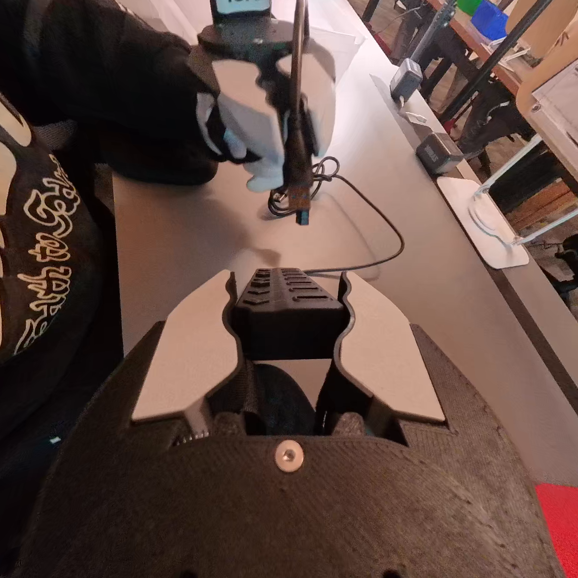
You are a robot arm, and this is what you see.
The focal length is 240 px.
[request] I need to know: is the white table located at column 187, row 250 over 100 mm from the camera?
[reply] yes
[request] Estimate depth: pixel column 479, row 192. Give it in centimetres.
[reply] 53.6 cm
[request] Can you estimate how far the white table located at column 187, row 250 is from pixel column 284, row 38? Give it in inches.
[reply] 7.4 in
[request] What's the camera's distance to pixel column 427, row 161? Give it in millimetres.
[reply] 515 mm
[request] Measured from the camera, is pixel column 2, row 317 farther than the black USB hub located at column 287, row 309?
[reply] yes
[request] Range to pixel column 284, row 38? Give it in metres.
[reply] 0.163 m
